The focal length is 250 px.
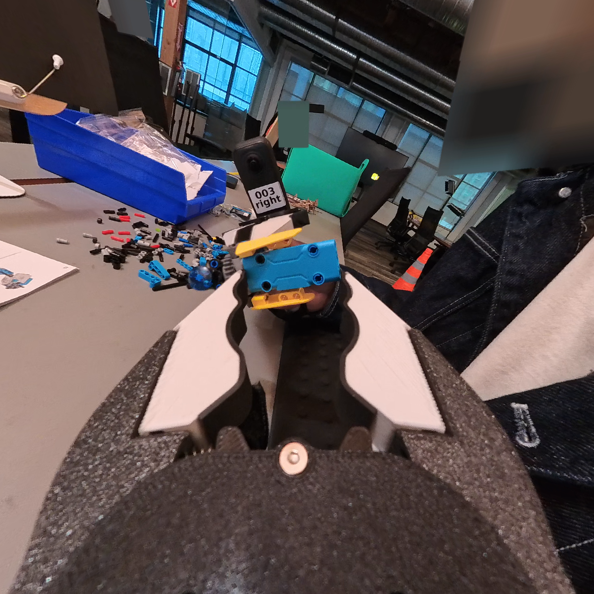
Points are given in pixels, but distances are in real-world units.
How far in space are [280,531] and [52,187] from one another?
0.604 m

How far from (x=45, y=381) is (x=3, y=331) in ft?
0.215

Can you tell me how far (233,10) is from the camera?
427.9 cm

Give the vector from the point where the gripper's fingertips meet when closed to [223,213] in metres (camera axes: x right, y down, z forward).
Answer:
(-0.192, -0.206, 0.502)

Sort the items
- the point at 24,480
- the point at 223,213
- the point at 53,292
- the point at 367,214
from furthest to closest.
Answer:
the point at 367,214, the point at 223,213, the point at 53,292, the point at 24,480

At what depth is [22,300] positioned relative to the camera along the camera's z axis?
0.760 ft

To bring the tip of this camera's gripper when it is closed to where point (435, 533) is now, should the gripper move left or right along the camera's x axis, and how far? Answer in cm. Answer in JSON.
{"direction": "right", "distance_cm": 2.3}

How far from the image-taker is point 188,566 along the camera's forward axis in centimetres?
3.9

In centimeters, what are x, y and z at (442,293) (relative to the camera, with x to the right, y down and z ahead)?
(17.8, -0.4, 30.5)

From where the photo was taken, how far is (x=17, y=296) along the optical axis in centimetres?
23.0

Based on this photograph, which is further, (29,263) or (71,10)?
(71,10)

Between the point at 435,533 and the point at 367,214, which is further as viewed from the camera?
the point at 367,214

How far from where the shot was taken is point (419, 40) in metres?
3.652

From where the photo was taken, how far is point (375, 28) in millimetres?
3788

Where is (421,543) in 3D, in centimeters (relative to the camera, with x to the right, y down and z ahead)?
(2.0, 4.0, 4.1)

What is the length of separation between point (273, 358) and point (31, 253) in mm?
298

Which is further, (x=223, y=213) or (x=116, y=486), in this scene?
(x=223, y=213)

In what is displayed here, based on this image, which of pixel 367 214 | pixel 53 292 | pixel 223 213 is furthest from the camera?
pixel 367 214

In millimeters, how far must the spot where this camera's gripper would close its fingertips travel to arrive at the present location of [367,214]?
937

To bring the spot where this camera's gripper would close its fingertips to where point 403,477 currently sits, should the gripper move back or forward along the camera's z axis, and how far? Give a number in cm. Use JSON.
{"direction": "back", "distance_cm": 10.4}

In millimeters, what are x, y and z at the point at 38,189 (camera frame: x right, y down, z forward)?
(-414, -172, 400)

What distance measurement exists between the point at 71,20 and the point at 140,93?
1127mm

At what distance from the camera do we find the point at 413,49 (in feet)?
12.428

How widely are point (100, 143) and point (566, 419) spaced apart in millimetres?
651

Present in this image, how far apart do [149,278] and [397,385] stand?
335mm

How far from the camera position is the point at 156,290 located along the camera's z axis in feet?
1.029

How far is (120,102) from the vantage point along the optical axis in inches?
43.70
